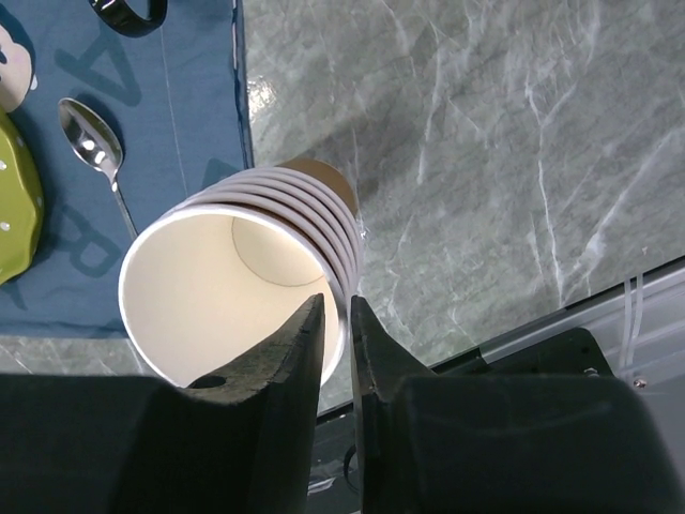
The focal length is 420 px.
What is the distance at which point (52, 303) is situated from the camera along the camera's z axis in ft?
1.169

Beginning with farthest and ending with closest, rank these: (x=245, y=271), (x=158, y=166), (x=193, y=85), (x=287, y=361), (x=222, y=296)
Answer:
(x=158, y=166) → (x=193, y=85) → (x=245, y=271) → (x=222, y=296) → (x=287, y=361)

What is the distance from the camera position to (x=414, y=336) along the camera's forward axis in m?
0.337

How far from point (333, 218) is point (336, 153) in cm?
12.7

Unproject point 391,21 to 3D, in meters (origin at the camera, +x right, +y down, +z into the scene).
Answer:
(0.024, -0.138, 0.248)

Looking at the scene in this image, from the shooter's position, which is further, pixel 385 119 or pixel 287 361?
pixel 385 119

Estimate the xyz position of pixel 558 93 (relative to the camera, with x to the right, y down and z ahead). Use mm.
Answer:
(126, -98, 254)

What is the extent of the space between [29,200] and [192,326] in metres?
0.204

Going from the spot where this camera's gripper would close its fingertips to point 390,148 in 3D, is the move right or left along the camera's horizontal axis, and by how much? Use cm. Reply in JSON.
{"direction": "right", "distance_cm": 3.1}

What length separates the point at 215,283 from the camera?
0.212 m

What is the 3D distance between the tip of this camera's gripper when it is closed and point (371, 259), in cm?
16.6

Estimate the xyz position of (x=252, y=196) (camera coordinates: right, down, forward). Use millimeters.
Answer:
(-35, -20, 148)

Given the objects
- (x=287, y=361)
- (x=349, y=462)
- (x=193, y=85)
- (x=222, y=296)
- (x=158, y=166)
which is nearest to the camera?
(x=287, y=361)

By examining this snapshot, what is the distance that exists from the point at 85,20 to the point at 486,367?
1.224 feet

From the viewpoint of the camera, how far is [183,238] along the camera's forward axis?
181 millimetres

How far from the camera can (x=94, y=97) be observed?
27.9 centimetres

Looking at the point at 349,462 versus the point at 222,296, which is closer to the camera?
the point at 222,296

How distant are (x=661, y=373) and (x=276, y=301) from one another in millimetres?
305

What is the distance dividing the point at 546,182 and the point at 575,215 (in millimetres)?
32

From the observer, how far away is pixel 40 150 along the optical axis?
11.84 inches

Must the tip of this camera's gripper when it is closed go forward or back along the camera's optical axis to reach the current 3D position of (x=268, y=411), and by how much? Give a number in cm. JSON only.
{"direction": "back", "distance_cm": 8.8}

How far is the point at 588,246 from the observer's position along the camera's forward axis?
0.957 feet

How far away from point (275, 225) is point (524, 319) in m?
0.247

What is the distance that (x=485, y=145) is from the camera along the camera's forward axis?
271 mm

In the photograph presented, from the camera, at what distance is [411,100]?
0.867 feet

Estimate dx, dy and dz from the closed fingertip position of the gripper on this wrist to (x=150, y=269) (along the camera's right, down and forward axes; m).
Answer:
(-0.074, -0.013, 0.016)

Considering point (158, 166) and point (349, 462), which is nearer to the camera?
point (158, 166)
